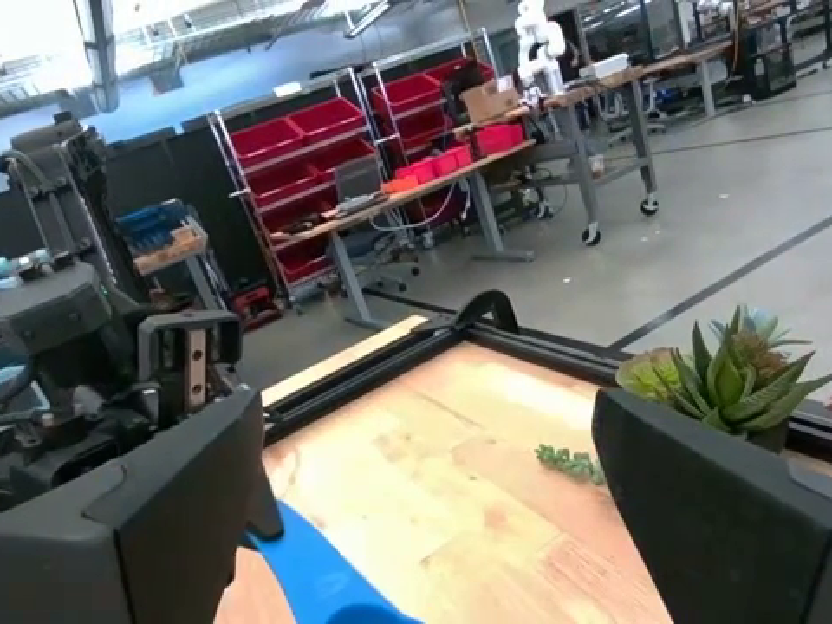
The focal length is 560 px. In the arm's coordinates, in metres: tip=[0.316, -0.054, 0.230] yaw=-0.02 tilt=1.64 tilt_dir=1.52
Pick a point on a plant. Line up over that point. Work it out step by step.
Plant: pixel (741, 390)
Spot straight below the gripper: below the image
Offset right in the image ≈ 0.160 m
Offset up in the image ≈ 0.196 m
Image right, in the arm's axes = (cos(yaw), sin(yaw)) = (cos(-0.02), sin(-0.02)) = (1.000, -0.020)
Image up, in the arm's axes = (-sin(yaw), cos(yaw)) = (0.020, 1.000)
Move = offset right * image right + offset up * image up = 0.160 * (1.000, -0.020) + 0.196 * (0.020, 1.000) = (0.164, 0.193) m
New position = tip + move = (0.316, -0.054) + (0.164, 0.193) = (0.480, 0.139) m
Distance to move = sqrt(0.164^2 + 0.193^2) = 0.253 m
Lined up before the move (within 0.02 m)? 0.253 >= 0.02, so no
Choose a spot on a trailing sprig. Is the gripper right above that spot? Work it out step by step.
Trailing sprig: pixel (574, 465)
Spot straight below the gripper: below the image
Offset right in the image ≈ 0.072 m
Offset up in the image ≈ 0.287 m
Image right, in the arm's axes = (cos(yaw), sin(yaw)) = (cos(-0.02), sin(-0.02)) = (1.000, -0.020)
Image up, in the arm's axes = (-sin(yaw), cos(yaw)) = (0.020, 1.000)
Move = offset right * image right + offset up * image up = 0.072 * (1.000, -0.020) + 0.287 * (0.020, 1.000) = (0.078, 0.286) m
New position = tip + move = (0.316, -0.054) + (0.078, 0.286) = (0.394, 0.232) m
Distance to move = sqrt(0.078^2 + 0.286^2) = 0.296 m
Lined up (within 0.02 m)? 0.296 >= 0.02, so no
